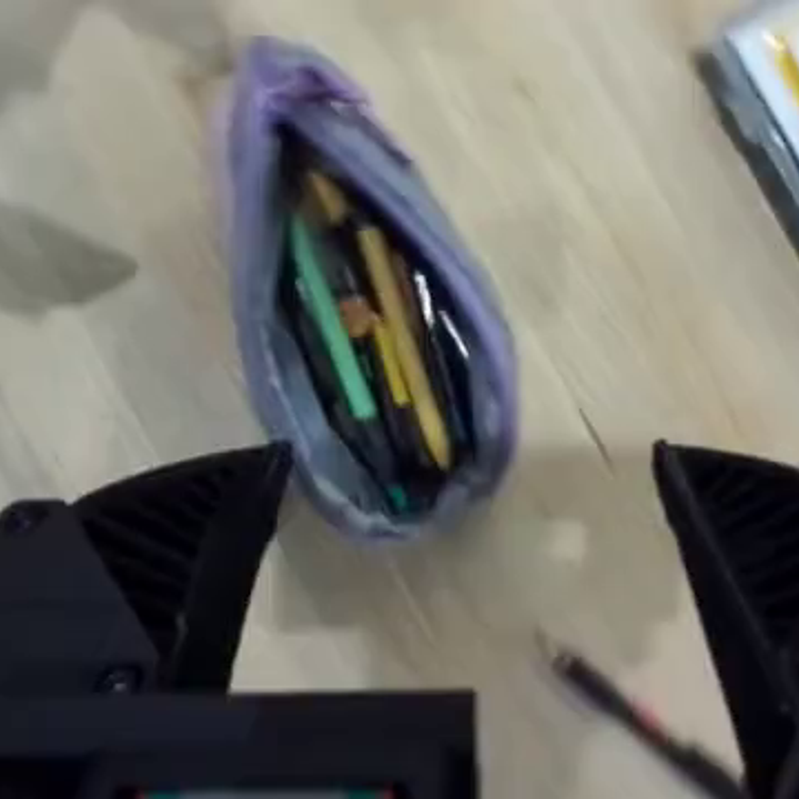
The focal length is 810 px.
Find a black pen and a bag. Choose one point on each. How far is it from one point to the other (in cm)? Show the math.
Black pen: pixel (684, 755), depth: about 38.5 cm
Bag: pixel (300, 103), depth: about 29.5 cm
Gap across the image: about 32.3 cm
Depth gap = 38.5 - 29.5 = 9.0 cm
Straight-line distance = sqrt(gap across the image^2 + depth gap^2) = sqrt(32.3^2 + 9.0^2) = 33.5 cm
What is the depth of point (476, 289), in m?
0.29
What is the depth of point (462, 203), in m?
0.40
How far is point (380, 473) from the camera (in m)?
0.35
